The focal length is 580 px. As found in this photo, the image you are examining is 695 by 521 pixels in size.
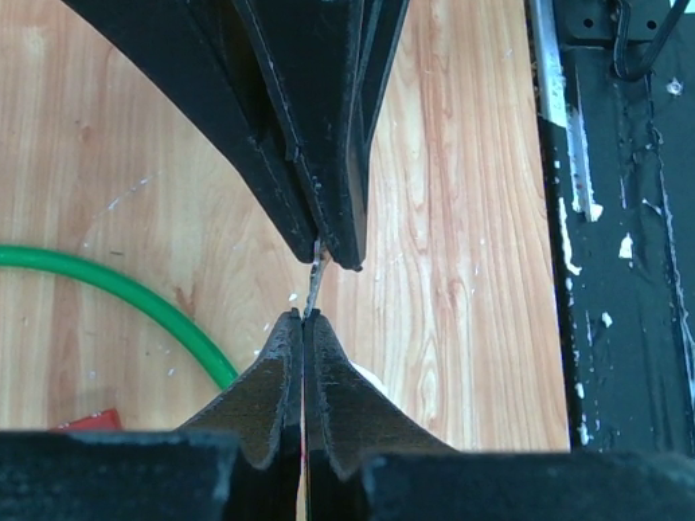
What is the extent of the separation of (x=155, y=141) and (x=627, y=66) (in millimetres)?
286

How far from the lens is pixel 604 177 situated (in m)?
0.349

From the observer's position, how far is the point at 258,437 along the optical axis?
0.075 m

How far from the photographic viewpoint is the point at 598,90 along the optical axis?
0.360 metres

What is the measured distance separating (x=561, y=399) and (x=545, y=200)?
0.112 meters

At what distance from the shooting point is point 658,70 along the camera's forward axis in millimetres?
365

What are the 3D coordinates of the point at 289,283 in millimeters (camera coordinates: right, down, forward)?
(-32, 13, 314)

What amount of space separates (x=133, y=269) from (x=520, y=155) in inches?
9.01

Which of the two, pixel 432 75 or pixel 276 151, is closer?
pixel 276 151

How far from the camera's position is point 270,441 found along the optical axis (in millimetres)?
73

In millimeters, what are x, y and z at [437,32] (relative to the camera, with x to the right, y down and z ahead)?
(54, -138, 354)

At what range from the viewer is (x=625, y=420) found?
1.058 ft

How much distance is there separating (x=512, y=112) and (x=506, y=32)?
52 millimetres

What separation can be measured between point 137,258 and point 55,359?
6.6 centimetres

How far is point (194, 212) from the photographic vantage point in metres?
0.314

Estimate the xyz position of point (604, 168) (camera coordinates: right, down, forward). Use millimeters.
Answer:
(150, -54, 350)

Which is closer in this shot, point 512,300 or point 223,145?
point 223,145

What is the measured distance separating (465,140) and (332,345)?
25.0cm

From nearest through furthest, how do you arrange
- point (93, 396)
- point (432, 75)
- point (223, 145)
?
point (223, 145), point (93, 396), point (432, 75)

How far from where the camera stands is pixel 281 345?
4.61 inches

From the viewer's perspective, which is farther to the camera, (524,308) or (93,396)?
(524,308)

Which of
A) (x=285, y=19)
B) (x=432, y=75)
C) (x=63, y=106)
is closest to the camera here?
(x=285, y=19)

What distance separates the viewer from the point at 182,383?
29.7 centimetres
